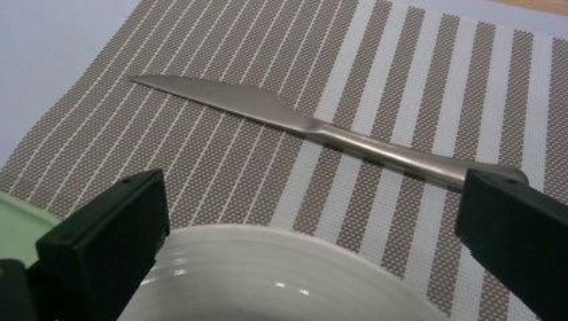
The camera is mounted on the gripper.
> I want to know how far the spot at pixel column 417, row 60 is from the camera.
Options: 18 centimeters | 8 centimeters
18 centimeters
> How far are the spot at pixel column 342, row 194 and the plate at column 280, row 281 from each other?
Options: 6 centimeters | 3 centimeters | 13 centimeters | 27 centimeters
6 centimeters
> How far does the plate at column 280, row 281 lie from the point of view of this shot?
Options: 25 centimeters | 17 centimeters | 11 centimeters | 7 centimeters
11 centimeters
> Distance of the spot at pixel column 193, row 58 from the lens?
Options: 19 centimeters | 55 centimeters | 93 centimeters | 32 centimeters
19 centimeters
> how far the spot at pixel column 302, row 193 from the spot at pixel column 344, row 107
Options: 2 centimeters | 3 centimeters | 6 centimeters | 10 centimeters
6 centimeters
